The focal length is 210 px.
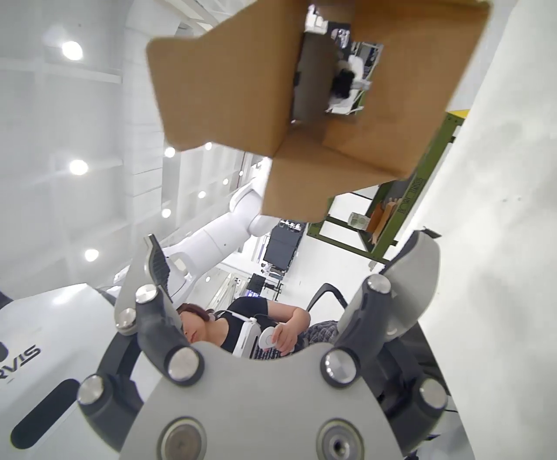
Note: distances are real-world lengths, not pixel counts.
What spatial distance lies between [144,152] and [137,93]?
100.1 cm

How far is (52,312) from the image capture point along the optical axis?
9.23 inches

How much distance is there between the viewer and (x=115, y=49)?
3.103 m

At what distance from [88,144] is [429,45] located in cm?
448.8

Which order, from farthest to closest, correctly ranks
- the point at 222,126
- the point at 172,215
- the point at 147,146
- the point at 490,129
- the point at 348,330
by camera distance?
1. the point at 172,215
2. the point at 147,146
3. the point at 490,129
4. the point at 222,126
5. the point at 348,330

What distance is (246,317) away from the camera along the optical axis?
78.7cm

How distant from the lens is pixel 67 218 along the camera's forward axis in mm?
3211

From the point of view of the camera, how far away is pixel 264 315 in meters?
0.790

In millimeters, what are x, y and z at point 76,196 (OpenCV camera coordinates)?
(-3201, -351, 3241)

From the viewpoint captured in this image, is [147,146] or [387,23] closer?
[387,23]

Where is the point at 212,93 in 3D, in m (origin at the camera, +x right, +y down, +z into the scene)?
(-0.023, -0.047, 0.077)

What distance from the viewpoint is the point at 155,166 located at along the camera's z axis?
4.132 m

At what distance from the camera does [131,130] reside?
3.535 metres

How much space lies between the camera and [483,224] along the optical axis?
288 mm

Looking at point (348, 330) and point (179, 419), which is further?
point (348, 330)

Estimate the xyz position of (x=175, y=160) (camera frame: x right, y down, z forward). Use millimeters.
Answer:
(-2106, -1260, 4489)

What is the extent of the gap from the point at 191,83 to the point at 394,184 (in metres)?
1.144

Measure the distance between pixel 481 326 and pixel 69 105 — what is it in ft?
14.872

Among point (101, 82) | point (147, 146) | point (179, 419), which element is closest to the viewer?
point (179, 419)

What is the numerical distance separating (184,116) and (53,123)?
428.4 centimetres

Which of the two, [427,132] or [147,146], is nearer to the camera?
[427,132]

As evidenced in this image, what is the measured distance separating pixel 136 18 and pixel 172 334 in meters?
4.858

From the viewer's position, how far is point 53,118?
2.701 metres
